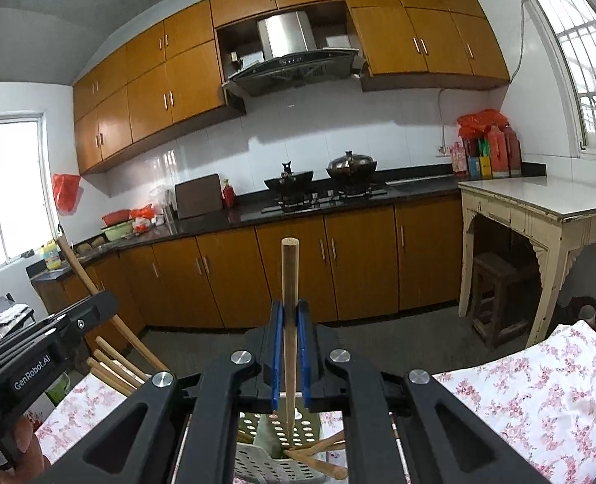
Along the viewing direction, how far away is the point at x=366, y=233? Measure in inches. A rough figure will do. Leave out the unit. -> 52
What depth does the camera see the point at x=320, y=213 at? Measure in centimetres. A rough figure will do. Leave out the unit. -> 132
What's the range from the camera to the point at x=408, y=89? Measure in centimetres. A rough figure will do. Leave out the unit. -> 153
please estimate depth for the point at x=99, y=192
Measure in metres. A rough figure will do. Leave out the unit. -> 1.95
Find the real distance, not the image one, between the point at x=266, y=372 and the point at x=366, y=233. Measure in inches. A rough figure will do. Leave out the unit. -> 51
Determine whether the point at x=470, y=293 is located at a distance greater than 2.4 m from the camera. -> no
